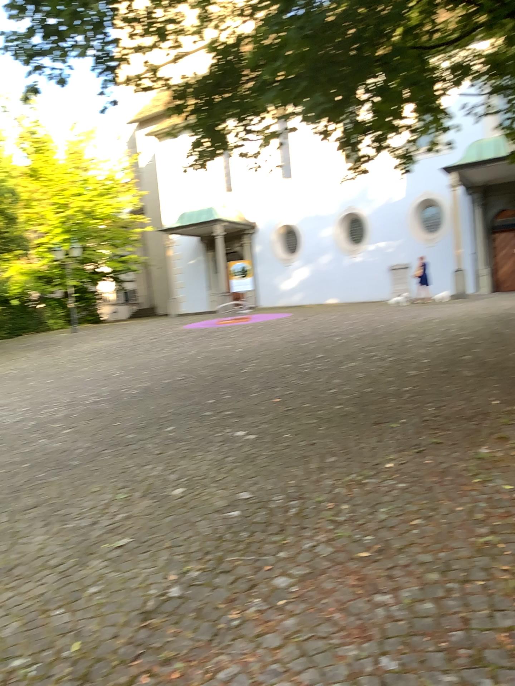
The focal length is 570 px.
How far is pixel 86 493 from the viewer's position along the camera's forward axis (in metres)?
4.12

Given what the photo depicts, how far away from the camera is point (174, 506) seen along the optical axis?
11.9ft

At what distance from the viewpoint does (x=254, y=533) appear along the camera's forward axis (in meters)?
3.07

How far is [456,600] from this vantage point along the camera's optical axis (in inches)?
87.0

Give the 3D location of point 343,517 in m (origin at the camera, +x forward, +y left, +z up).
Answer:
(3.12, -0.48, -1.00)

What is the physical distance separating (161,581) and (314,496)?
3.80 ft

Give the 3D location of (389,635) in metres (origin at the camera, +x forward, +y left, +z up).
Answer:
(2.07, -0.48, -1.09)

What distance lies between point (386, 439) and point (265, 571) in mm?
2137

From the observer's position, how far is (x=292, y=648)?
2.08m

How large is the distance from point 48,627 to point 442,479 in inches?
90.7

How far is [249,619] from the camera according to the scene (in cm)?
229

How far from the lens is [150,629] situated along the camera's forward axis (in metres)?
2.30

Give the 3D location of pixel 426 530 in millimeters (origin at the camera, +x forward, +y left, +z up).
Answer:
(2824, -843, -968)

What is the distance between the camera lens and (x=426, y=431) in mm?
4605

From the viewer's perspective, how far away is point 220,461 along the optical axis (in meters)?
4.48

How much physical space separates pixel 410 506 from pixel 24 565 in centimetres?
213
